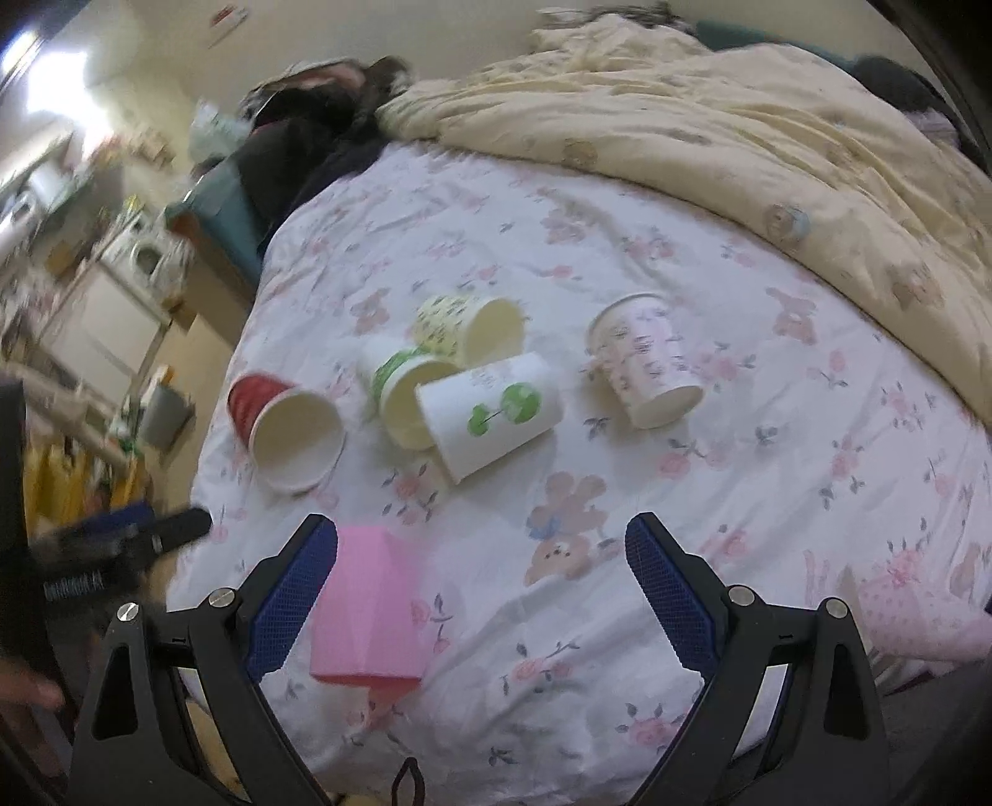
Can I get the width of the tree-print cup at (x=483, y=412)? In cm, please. 5.7 cm
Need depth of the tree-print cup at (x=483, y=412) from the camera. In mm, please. 226 mm
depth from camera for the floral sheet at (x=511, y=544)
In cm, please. 23.4 cm
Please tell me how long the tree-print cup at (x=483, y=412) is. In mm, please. 82 mm
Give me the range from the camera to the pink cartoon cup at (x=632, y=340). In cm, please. 22.5 cm
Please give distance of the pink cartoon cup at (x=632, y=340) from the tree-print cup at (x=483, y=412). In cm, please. 10.4 cm
